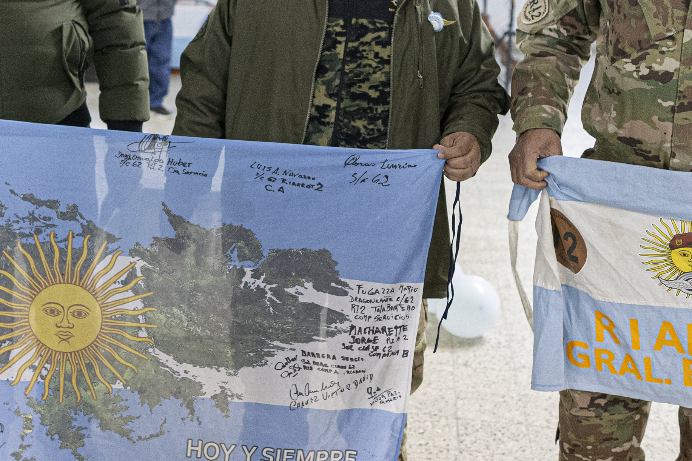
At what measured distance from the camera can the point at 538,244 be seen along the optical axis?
1750 mm

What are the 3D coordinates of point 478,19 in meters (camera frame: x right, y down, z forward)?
(0.26, -0.42, 1.83)

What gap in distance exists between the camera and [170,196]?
5.41 ft

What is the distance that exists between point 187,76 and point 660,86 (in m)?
0.87

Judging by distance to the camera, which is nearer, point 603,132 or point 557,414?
point 603,132

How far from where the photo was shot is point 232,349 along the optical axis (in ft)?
5.64

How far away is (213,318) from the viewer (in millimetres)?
1704

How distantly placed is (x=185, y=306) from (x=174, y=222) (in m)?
0.16

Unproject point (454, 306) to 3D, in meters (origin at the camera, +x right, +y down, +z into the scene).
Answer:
(0.33, 0.23, 3.01)

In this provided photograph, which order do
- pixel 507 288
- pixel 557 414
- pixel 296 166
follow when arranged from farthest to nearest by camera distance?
pixel 507 288, pixel 557 414, pixel 296 166

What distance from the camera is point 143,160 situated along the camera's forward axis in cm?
163

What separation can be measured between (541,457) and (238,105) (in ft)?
4.13

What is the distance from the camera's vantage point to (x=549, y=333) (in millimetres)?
1787

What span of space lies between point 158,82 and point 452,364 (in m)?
4.32

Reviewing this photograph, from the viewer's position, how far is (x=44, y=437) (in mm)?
1724

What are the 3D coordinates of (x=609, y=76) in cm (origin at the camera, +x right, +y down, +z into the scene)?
(47, -28, 174)

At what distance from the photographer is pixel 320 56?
173cm

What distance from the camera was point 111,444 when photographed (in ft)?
5.69

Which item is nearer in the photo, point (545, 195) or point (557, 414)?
point (545, 195)

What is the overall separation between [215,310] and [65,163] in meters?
0.38

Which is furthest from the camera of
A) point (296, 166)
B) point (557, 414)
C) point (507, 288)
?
point (507, 288)

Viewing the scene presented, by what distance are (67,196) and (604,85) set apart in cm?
101

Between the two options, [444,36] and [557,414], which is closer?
[444,36]
